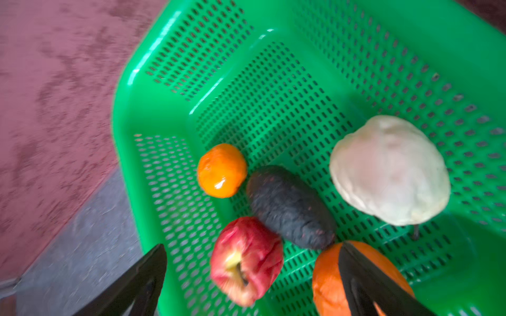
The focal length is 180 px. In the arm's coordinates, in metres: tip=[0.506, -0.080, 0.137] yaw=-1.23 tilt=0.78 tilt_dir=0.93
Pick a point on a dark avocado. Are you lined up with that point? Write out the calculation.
Dark avocado: at (288, 206)
Spot straight below the gripper: (286, 226)
Error right in the picture ≈ 0.003 m
Error up in the picture ≈ 0.016 m
Picture right, in the arm's axes = (cos(yaw), sin(yaw)) = (cos(-1.23), sin(-1.23)) = (0.334, -0.942)
Picture up, in the arm's axes = (-sin(yaw), cos(yaw)) = (0.942, 0.334)
Move = error right * picture right + error up * picture up = 0.003 * (0.334, -0.942) + 0.016 * (0.942, 0.334) = (0.016, 0.003) m
New position = tip + move = (0.506, -0.080) + (0.016, 0.003) = (0.522, -0.077) m
Length of the move = sqrt(0.016^2 + 0.003^2) = 0.016 m
Lined up (within 0.02 m)? 0.016 < 0.02, so yes
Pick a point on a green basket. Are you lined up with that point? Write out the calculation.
Green basket: at (264, 76)
Spot straight below the gripper: (286, 226)
Error right in the picture ≈ -0.035 m
Error up in the picture ≈ 0.164 m
Picture right, in the arm's axes = (cos(yaw), sin(yaw)) = (cos(-1.23), sin(-1.23)) = (0.334, -0.942)
Picture up, in the arm's axes = (-sin(yaw), cos(yaw)) = (0.942, 0.334)
Move = error right * picture right + error up * picture up = -0.035 * (0.334, -0.942) + 0.164 * (0.942, 0.334) = (0.143, 0.088) m
New position = tip + move = (0.506, -0.080) + (0.143, 0.088) = (0.649, 0.008) m
Length of the move = sqrt(0.143^2 + 0.088^2) = 0.168 m
Lined up (within 0.02 m)? 0.168 >= 0.02, so no
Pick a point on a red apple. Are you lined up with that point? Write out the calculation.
Red apple: at (246, 258)
Spot straight below the gripper: (286, 226)
Error right in the picture ≈ -0.030 m
Error up in the picture ≈ -0.023 m
Picture right, in the arm's axes = (cos(yaw), sin(yaw)) = (cos(-1.23), sin(-1.23)) = (0.334, -0.942)
Picture up, in the arm's axes = (-sin(yaw), cos(yaw)) = (0.942, 0.334)
Move = error right * picture right + error up * picture up = -0.030 * (0.334, -0.942) + (-0.023) * (0.942, 0.334) = (-0.032, 0.021) m
New position = tip + move = (0.506, -0.080) + (-0.032, 0.021) = (0.474, -0.059) m
Length of the move = sqrt((-0.032)^2 + 0.021^2) = 0.038 m
Lined up (within 0.02 m)? 0.038 >= 0.02, so no
